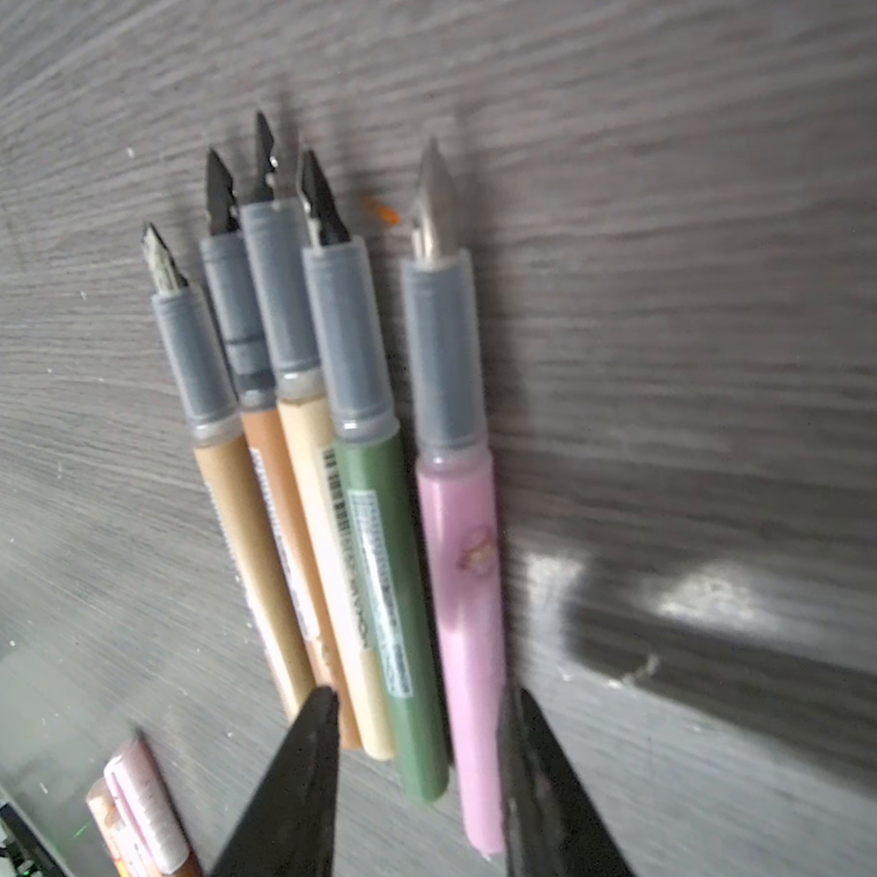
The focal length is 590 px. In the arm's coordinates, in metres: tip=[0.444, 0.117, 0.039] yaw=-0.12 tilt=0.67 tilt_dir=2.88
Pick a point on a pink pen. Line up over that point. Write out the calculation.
Pink pen: pixel (461, 620)
Going straight down, the gripper lands at: (458, 666)
Offset right in the picture ≈ 0.001 m
Offset up in the picture ≈ 0.010 m
Picture right, in the arm's axes = (cos(yaw), sin(yaw)) = (cos(-0.12), sin(-0.12)) = (0.993, -0.120)
Picture up, in the arm's axes = (-sin(yaw), cos(yaw)) = (0.120, 0.993)
Move = offset right × picture right + offset up × picture up = 0.001 × (0.993, -0.120) + 0.010 × (0.120, 0.993) = (0.002, 0.010) m
New position = tip + move = (0.444, 0.117) + (0.002, 0.010) = (0.446, 0.127) m
Length of the move = √(0.002² + 0.010²) = 0.010 m
Already lined up (within 0.02 m)? 0.010 < 0.02, so yes
